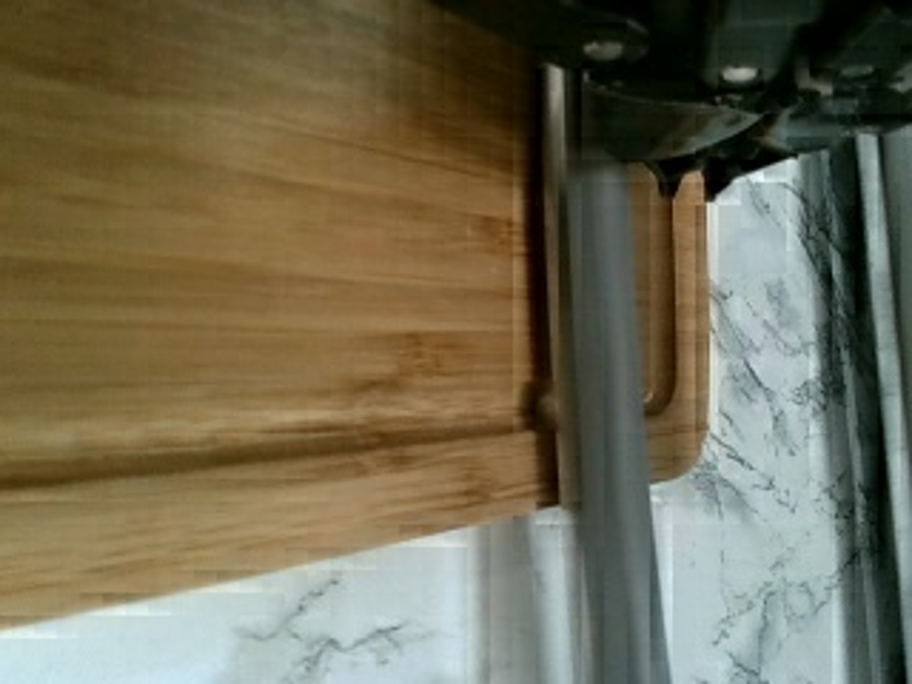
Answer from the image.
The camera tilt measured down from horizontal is 46°.
